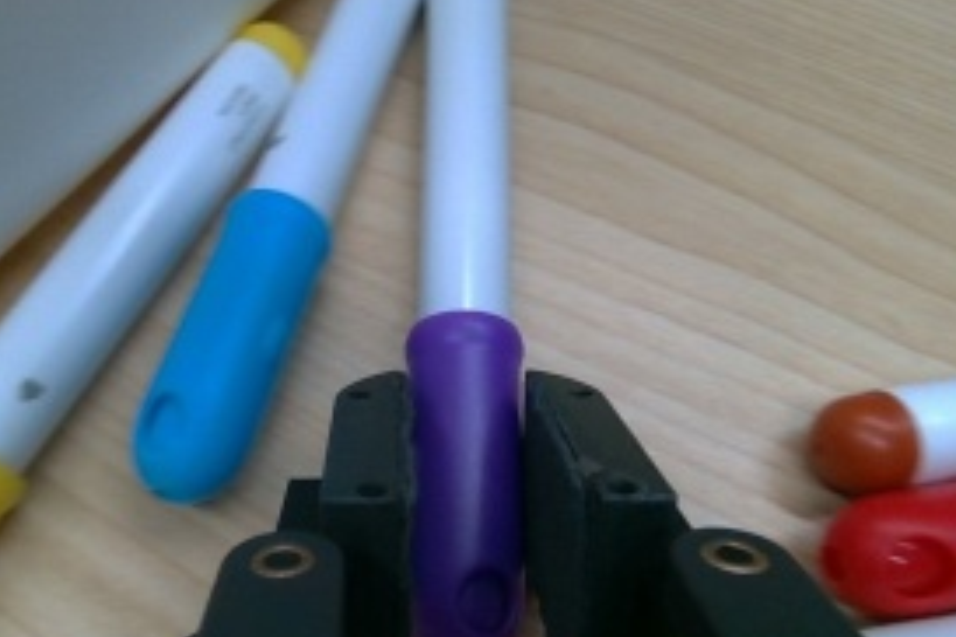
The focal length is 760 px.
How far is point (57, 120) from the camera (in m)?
0.110
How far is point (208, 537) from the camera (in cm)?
10.8
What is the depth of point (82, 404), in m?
0.116
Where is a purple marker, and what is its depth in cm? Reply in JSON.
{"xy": [460, 337], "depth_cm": 9.2}
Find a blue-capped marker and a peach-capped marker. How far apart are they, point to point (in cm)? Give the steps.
Blue-capped marker: at (204, 407), depth ~ 9.9 cm
Peach-capped marker: at (926, 432), depth ~ 10.4 cm
Difference across the image ~ 9.8 cm
Depth difference = 10.4 - 9.9 = 0.5 cm
Total distance = sqrt(difference across the image**2 + depth difference**2) = sqrt(9.8**2 + 0.5**2) = 9.8 cm
